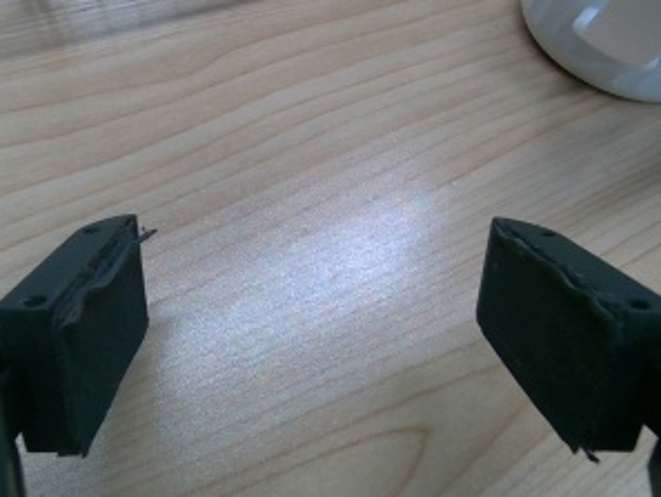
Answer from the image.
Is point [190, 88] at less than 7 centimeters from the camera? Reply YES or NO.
NO
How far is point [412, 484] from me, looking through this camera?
10.7 centimeters
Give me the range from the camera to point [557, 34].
18.1 centimeters
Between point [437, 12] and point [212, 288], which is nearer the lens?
point [212, 288]
